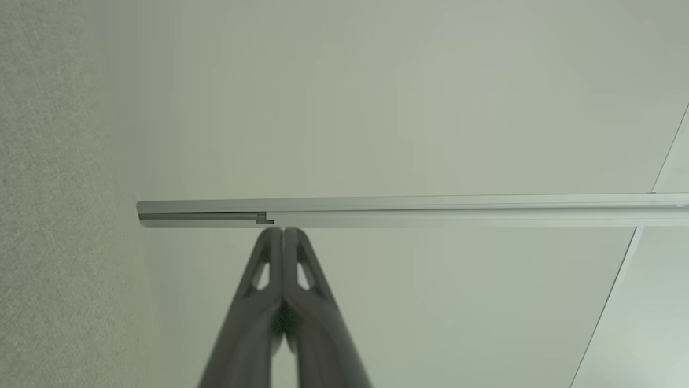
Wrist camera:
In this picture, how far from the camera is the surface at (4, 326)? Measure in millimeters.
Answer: Around 175mm
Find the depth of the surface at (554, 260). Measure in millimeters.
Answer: Around 765mm
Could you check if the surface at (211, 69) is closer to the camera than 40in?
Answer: Yes
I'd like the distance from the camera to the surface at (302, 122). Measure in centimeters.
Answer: Around 60.2cm
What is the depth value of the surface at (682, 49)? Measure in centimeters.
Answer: Around 63.5cm
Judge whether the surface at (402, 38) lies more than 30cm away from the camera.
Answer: Yes
